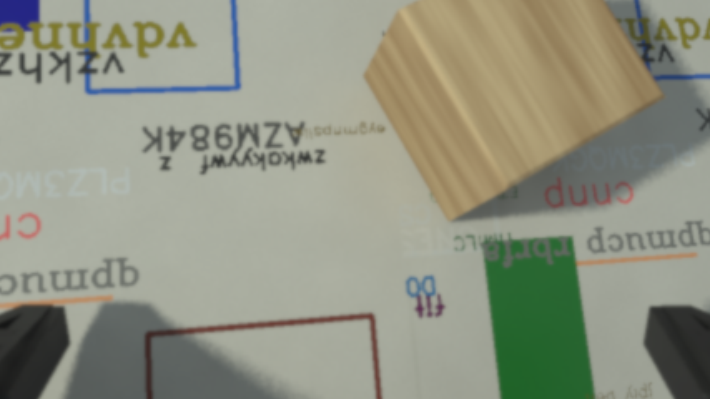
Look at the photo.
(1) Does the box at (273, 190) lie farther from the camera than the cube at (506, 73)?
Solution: yes
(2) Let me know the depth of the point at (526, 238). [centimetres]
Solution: 16.0
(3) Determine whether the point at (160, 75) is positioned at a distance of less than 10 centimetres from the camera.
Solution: no
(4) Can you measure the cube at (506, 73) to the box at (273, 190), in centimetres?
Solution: 5.1
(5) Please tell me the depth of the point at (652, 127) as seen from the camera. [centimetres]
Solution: 16.9
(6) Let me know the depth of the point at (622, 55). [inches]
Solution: 5.2
